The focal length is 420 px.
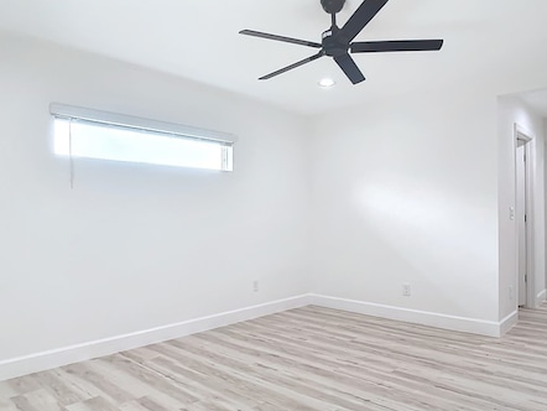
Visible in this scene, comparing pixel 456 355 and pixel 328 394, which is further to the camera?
pixel 456 355

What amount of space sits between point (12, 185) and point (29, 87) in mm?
718

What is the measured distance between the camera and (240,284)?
4.50 m

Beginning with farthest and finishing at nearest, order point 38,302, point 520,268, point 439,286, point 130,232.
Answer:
1. point 520,268
2. point 439,286
3. point 130,232
4. point 38,302

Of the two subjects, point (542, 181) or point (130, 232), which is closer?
point (130, 232)

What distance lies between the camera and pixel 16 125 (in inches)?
116

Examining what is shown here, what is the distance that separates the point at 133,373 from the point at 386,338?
2217 mm

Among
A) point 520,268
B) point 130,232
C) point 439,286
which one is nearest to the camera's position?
point 130,232

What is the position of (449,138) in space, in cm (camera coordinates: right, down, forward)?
(177, -68, 425)

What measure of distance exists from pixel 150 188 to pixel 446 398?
2757 mm

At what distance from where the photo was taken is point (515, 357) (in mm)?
3320

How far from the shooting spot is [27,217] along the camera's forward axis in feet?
9.76

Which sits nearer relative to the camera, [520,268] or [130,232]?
[130,232]

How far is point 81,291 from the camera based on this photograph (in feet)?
10.6

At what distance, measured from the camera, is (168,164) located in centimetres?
385

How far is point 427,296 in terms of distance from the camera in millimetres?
4338

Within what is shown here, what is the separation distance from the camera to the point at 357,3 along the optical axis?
2.50 meters

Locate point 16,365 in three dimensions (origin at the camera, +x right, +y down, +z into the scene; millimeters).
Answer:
(-1785, 1114, 2878)

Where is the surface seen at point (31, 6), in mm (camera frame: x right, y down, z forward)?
(-1468, -1204, 2540)

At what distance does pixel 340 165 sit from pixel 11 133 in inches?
134

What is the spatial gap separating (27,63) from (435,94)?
3.66 metres

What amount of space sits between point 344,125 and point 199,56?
7.30ft

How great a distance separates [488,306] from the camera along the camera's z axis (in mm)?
3955
